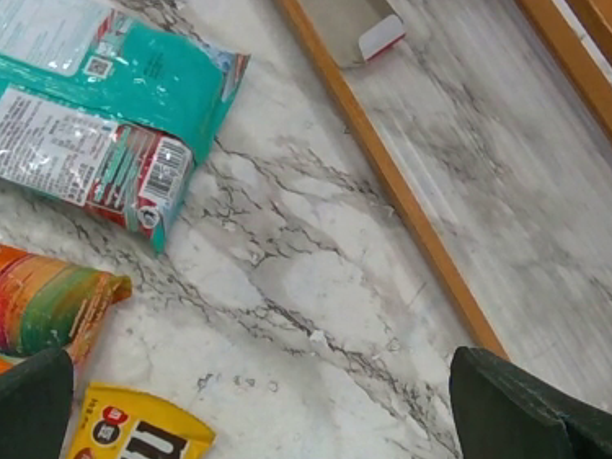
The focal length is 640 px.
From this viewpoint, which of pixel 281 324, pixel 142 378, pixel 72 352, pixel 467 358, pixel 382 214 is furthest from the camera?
pixel 382 214

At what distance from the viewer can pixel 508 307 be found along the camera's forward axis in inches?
14.93

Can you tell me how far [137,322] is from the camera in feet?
1.075

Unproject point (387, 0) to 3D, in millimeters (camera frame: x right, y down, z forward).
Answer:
(55, -154, 451)

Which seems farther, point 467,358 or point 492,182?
point 492,182

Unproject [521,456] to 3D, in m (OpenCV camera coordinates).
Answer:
(0.036, 0.038, 0.105)

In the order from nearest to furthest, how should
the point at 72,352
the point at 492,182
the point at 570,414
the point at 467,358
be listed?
1. the point at 570,414
2. the point at 467,358
3. the point at 72,352
4. the point at 492,182

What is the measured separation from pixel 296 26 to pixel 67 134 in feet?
0.497

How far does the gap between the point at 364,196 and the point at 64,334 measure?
0.188 m

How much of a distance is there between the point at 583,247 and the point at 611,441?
13.63 inches

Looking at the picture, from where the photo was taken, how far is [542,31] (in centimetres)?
45.8

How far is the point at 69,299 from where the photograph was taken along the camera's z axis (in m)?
0.298

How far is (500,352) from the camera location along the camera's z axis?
1.101ft

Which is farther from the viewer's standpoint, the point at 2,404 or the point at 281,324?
the point at 281,324

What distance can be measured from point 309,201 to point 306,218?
0.42 inches

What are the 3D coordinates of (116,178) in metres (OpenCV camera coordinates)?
(-0.095, -0.025, 0.324)

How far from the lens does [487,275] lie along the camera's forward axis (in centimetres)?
38.4

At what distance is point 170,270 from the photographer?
34.3 cm

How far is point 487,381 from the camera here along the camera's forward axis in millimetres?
124

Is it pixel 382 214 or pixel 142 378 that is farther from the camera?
pixel 382 214

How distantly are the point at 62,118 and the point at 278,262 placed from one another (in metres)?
0.135

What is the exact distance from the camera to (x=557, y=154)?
16.91 inches

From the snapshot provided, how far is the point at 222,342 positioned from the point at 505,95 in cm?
25.3
